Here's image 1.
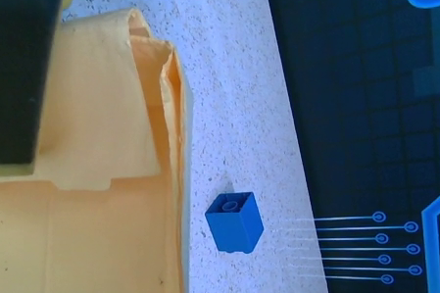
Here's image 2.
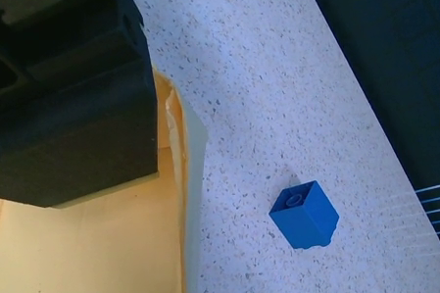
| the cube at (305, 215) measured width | 4 cm. |
